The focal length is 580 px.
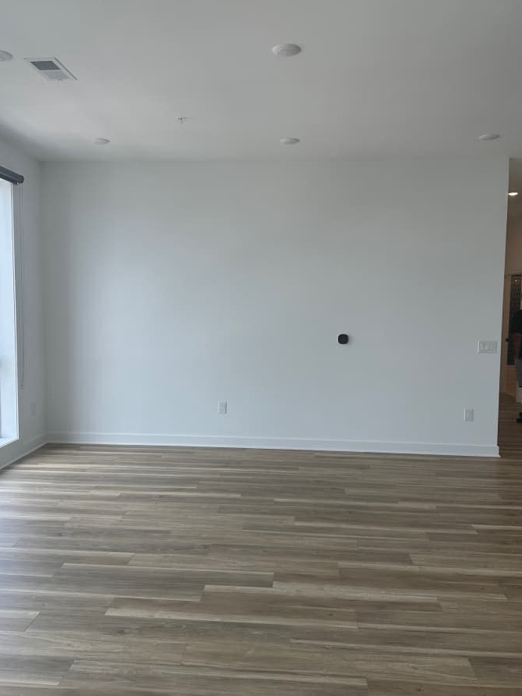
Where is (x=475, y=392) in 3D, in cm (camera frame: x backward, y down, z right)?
(-562, 43, 206)

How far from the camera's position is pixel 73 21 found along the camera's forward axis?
287 cm

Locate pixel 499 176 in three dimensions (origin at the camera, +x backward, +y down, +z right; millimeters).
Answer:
(-5461, -1587, 2208)

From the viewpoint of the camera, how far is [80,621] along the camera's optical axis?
262 cm

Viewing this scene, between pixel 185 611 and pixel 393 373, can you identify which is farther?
pixel 393 373

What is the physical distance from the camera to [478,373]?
18.4 ft

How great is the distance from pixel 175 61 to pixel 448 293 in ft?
11.1

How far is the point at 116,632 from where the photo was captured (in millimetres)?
2540

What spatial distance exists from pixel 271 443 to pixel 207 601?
3.02 metres

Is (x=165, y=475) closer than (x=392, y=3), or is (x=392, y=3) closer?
(x=392, y=3)

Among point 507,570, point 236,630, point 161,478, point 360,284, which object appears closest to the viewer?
point 236,630

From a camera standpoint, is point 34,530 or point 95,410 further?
point 95,410

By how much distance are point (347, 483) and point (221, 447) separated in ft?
5.09

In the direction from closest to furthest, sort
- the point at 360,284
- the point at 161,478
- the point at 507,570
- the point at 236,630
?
the point at 236,630
the point at 507,570
the point at 161,478
the point at 360,284

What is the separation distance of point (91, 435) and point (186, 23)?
4.15 metres

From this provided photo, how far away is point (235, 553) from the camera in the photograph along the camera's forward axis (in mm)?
3378

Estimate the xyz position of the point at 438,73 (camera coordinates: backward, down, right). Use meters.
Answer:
(-3.45, -1.60, 1.04)

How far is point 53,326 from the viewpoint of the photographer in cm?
588

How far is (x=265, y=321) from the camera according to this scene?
5.74m

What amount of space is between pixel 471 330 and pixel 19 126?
4.32 meters

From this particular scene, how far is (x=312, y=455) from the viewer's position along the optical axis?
5560 mm

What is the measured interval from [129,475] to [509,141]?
419cm

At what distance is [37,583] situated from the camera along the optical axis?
2.97m
